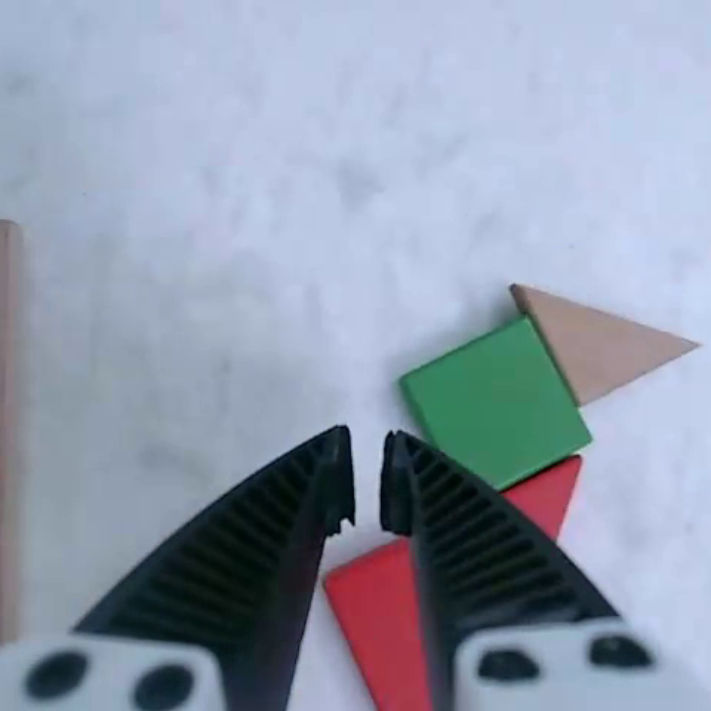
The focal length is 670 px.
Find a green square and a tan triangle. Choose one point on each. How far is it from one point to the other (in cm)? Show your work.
Green square: pixel (495, 405), depth ~ 15.9 cm
Tan triangle: pixel (603, 345), depth ~ 16.4 cm
Gap in the image plane ~ 3.1 cm
Depth gap = 16.4 - 15.9 = 0.5 cm
Distance = sqrt(gap in the image plane**2 + depth gap**2) = sqrt(3.1**2 + 0.5**2) = 3.1 cm
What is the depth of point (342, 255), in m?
0.167
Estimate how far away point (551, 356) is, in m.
0.163
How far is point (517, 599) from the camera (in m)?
0.086
